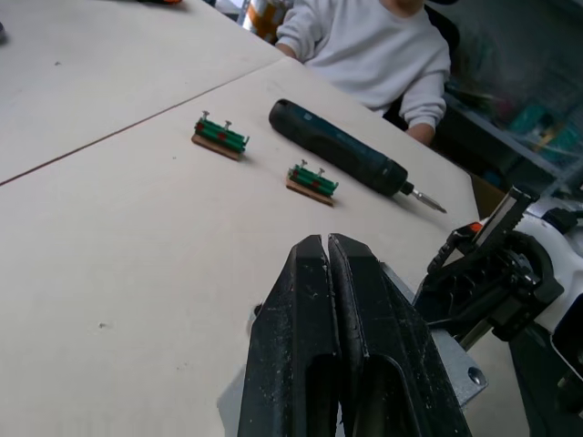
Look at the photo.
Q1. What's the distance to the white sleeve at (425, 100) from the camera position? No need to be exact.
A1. The photo places the white sleeve at (425, 100) at a depth of 41in.

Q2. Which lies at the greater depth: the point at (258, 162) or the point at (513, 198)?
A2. Out of the point at (258, 162) and the point at (513, 198), the one further from the camera is the point at (258, 162).

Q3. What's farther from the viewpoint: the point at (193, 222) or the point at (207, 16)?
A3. Out of the point at (193, 222) and the point at (207, 16), the one further from the camera is the point at (207, 16).

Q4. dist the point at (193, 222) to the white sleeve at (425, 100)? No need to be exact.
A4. The distance from the point at (193, 222) to the white sleeve at (425, 100) is 38in.

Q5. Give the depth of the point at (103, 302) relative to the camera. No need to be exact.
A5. Along the camera's viewing axis, the point at (103, 302) is 7in out.

